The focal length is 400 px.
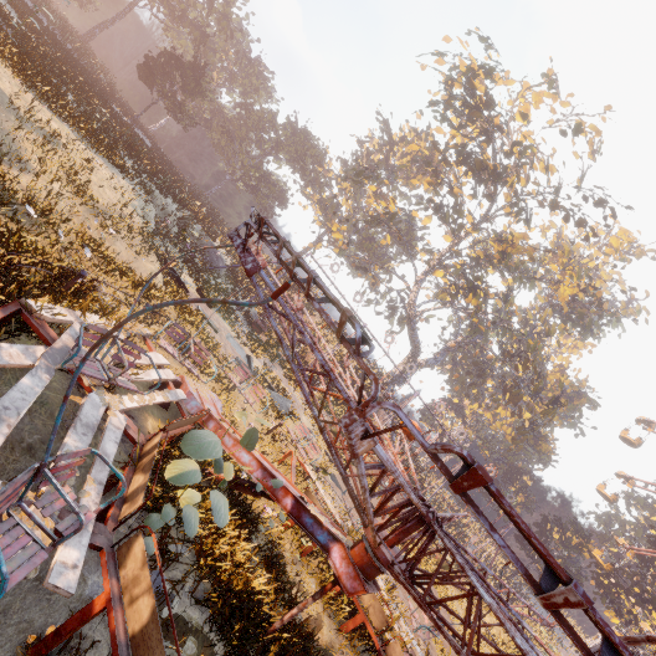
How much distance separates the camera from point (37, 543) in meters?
2.76

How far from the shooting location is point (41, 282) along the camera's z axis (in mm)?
6949

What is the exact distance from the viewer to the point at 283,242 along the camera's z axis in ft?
9.83

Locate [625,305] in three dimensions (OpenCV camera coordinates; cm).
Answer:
(2863, -220, 3977)

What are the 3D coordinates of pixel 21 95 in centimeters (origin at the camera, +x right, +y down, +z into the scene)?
(-1012, -768, 1269)

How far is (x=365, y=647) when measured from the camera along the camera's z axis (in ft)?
30.4

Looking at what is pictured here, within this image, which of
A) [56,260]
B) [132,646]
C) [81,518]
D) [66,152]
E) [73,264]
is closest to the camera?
[81,518]

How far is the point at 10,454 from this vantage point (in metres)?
4.55

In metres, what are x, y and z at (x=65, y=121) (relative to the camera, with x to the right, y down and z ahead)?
(-9.91, -7.77, 14.54)

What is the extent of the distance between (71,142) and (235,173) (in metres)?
48.4

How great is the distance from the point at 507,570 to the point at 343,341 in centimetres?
6554

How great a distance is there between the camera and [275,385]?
2068 centimetres

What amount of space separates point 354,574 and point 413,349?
36019 millimetres

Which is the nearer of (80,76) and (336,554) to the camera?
(336,554)

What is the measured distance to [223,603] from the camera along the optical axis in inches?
220

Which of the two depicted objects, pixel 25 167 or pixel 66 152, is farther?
pixel 66 152

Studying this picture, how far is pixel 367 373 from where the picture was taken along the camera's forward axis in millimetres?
2018

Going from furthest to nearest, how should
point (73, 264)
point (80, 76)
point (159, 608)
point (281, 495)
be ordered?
point (80, 76)
point (73, 264)
point (281, 495)
point (159, 608)

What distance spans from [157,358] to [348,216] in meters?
45.7

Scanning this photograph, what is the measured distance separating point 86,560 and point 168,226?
66.6ft

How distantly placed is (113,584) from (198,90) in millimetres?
43732

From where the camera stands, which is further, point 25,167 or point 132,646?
point 25,167

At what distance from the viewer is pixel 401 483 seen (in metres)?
3.41
